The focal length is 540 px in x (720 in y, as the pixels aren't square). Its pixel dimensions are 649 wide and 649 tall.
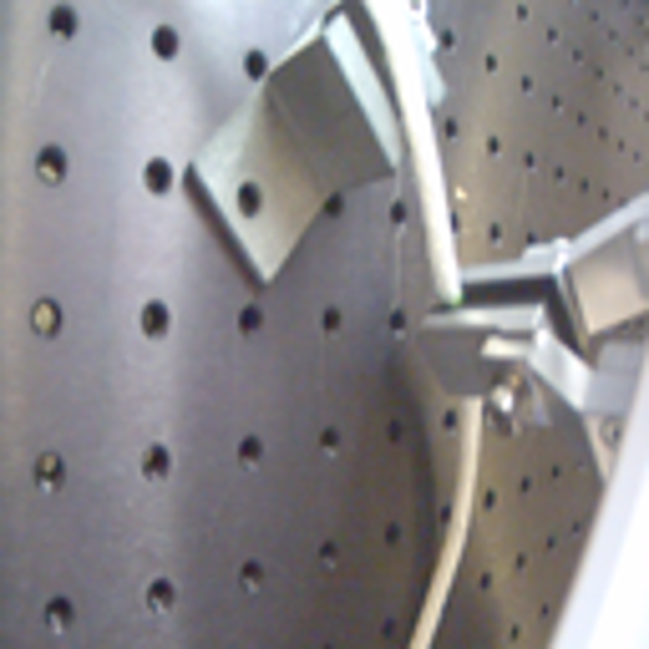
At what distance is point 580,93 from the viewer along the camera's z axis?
23.5cm

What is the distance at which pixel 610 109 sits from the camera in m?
0.258

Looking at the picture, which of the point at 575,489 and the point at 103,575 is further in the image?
the point at 575,489

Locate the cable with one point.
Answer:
(428,179)

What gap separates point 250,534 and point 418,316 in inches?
2.88

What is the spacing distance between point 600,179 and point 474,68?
0.351 ft

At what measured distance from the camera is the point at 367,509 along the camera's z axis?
0.159m

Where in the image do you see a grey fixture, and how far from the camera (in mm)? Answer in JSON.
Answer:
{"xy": [291, 139], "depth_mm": 137}

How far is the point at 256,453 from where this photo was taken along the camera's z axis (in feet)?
0.454

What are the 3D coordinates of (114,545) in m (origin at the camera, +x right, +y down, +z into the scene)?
(-0.050, 0.038, 0.114)

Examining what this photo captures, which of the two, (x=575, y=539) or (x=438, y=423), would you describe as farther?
(x=575, y=539)

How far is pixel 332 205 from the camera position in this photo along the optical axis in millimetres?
153

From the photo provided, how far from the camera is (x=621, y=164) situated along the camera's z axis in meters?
0.264

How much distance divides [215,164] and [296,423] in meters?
0.056

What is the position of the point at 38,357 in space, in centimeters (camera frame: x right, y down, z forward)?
(-6.3, 0.5, 10.4)

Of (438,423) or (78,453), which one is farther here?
(438,423)

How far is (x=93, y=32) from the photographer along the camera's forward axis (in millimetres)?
108

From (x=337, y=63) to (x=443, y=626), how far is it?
0.488ft

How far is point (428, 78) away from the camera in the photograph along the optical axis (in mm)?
136
